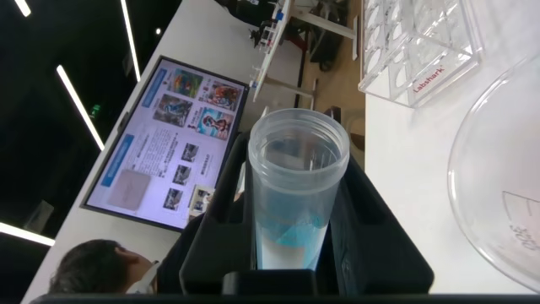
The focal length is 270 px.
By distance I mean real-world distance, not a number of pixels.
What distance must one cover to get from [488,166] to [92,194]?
286.8 cm

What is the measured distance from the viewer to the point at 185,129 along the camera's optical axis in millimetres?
2956

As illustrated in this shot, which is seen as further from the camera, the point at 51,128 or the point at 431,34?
the point at 51,128

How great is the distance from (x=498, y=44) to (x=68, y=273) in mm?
884

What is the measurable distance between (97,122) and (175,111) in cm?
189.7

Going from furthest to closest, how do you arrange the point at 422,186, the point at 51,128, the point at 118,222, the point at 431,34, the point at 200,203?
the point at 51,128 → the point at 118,222 → the point at 200,203 → the point at 431,34 → the point at 422,186

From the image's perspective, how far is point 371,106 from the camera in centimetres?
40.3

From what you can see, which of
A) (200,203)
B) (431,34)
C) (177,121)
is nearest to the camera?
(431,34)

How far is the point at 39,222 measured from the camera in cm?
362.7

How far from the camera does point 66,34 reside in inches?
128.95

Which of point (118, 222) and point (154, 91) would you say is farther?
point (154, 91)

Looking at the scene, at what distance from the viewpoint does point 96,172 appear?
2537 millimetres

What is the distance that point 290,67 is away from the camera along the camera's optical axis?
423.8 centimetres

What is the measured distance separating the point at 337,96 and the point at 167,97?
72.02 inches

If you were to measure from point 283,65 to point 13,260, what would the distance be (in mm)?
4536

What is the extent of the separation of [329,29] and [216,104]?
4.847ft

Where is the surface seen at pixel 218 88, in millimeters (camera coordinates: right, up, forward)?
(-563, 751, 3271)

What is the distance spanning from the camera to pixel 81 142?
3.894 metres

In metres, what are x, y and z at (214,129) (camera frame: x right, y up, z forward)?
(-0.565, 0.239, 3.067)

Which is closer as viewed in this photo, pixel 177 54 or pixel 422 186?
pixel 422 186

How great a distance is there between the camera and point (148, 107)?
2.930 m

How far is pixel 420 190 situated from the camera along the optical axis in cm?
26.1

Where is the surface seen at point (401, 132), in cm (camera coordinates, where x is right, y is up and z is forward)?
(15.9, 2.2, 31.6)
